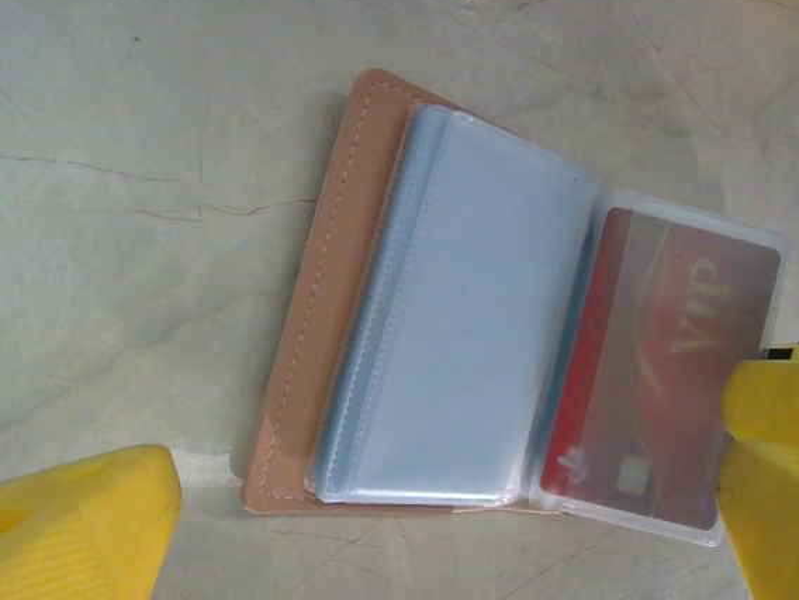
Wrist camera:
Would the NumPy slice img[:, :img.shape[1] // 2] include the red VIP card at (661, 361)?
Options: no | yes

no

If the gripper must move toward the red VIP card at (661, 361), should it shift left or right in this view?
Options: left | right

right

